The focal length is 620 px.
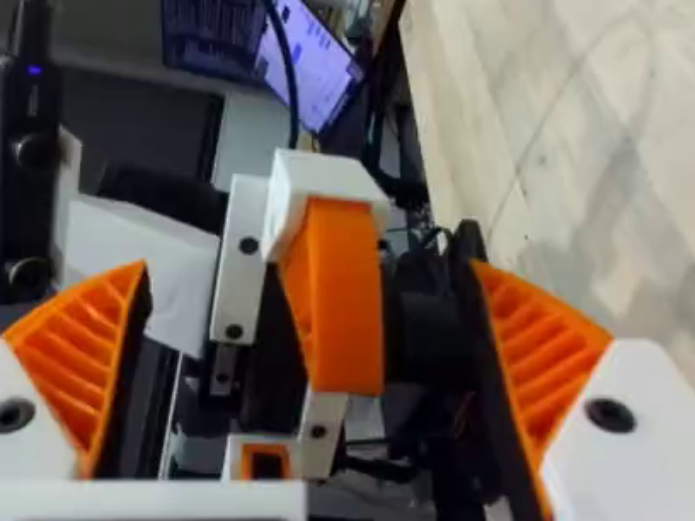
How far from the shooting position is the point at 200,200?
31.6 cm

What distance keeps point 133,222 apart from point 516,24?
1.001ft

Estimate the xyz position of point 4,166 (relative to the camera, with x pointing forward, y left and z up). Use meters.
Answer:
(0.264, 0.152, 0.042)

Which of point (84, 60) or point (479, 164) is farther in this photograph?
point (84, 60)

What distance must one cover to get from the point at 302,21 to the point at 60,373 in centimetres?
71.8

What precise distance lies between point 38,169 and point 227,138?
180.0 cm

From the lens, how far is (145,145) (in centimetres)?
189.5

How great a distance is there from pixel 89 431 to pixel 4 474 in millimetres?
17

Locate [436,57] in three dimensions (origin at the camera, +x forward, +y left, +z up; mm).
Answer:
(571, -81, 186)

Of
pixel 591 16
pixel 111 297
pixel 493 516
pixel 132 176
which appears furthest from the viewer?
pixel 493 516

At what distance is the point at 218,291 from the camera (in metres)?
0.247

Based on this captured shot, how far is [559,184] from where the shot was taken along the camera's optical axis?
0.362 m

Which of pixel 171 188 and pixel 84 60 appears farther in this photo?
pixel 84 60

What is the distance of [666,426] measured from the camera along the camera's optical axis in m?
0.111

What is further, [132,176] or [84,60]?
[84,60]

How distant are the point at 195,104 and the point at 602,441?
80.41 inches

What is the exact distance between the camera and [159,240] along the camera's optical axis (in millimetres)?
266

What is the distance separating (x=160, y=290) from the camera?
27.0cm

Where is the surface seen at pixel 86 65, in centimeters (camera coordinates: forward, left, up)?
(193.7, 84.5, 63.2)

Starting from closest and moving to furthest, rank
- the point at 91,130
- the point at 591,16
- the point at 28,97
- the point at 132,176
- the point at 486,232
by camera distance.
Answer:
1. the point at 28,97
2. the point at 132,176
3. the point at 591,16
4. the point at 486,232
5. the point at 91,130

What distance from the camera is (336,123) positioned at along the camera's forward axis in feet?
2.851

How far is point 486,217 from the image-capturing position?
17.48 inches

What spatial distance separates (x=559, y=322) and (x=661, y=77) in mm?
205
